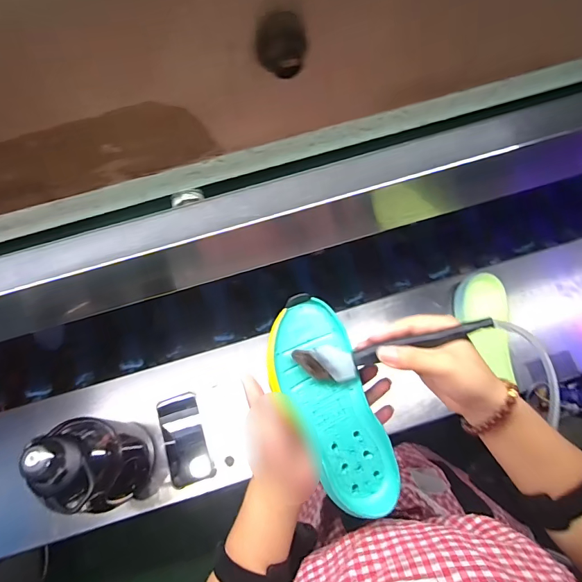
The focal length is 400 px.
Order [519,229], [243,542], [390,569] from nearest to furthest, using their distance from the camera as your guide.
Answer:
[390,569] → [243,542] → [519,229]

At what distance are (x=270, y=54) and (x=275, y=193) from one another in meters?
0.28

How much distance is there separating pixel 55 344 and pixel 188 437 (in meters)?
0.38

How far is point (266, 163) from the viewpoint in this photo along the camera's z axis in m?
0.41

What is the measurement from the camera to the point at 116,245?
0.38 m

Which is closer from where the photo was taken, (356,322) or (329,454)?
(329,454)

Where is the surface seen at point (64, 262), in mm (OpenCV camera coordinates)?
(-213, -27, 379)

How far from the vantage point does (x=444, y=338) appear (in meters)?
0.34

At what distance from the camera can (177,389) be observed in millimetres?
748

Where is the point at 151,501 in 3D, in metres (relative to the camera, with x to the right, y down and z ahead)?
(-0.243, 0.367, 0.701)

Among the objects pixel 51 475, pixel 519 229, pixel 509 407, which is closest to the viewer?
pixel 509 407

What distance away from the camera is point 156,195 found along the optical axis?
399 mm

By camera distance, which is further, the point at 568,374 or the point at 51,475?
the point at 568,374

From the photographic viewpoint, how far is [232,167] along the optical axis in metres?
0.41

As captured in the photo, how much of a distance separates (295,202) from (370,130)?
0.394ft

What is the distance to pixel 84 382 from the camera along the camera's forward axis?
2.697ft

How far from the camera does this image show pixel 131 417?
720 mm

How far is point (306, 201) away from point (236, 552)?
1.083 ft

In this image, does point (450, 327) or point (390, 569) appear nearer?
point (390, 569)

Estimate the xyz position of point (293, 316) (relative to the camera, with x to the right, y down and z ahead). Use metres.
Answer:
(0.002, 0.024, 0.370)

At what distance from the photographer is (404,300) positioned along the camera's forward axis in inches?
31.58

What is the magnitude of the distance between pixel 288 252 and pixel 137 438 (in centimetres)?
47.7

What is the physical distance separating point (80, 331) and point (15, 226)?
519 millimetres
